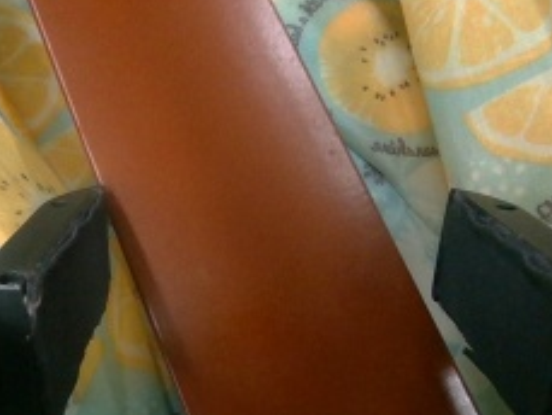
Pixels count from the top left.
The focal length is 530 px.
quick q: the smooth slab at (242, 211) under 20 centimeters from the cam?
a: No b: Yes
b
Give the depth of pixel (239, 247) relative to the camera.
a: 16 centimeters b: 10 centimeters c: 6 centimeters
b
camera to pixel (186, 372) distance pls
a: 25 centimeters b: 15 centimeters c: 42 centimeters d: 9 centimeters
d
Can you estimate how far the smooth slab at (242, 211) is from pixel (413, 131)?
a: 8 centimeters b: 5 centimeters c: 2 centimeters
a
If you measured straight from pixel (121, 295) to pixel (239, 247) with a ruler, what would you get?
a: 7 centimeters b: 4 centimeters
b
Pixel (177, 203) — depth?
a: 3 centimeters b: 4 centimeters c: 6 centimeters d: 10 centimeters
d
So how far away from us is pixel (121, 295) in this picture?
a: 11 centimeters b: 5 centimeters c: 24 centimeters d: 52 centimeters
a
